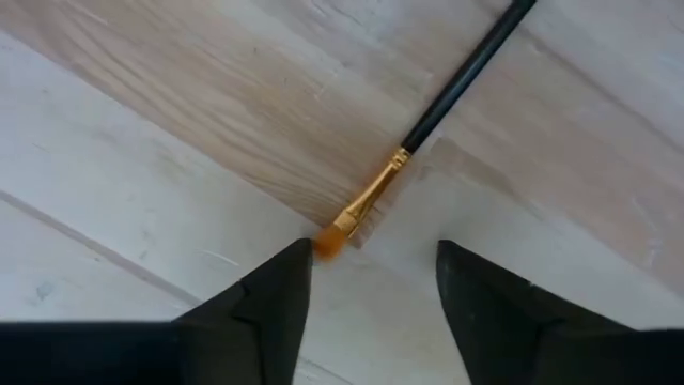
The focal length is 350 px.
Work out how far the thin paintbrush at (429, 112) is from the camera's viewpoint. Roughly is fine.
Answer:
Approximately 9 centimeters.
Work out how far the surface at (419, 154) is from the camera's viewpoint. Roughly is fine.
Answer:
Approximately 10 centimeters.
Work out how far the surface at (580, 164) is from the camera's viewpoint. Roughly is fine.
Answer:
Approximately 10 centimeters.
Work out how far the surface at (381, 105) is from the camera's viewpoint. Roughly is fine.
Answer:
Approximately 9 centimeters.
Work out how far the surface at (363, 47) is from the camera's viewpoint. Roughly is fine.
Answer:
Approximately 9 centimeters.
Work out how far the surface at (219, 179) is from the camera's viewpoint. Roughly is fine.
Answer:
Approximately 10 centimeters.
